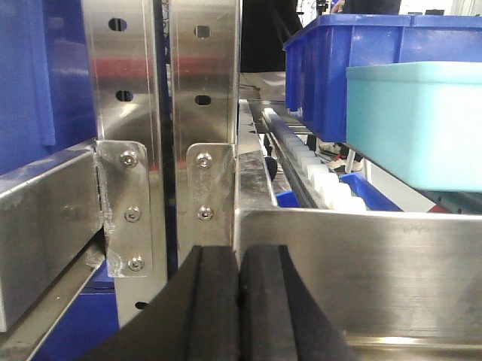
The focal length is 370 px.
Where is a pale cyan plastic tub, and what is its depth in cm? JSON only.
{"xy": [414, 113], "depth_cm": 30.3}
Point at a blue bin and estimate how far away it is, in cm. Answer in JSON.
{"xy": [335, 43], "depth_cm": 49.1}
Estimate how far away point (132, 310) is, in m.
0.359
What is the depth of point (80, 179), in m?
0.288
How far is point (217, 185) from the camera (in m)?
0.314
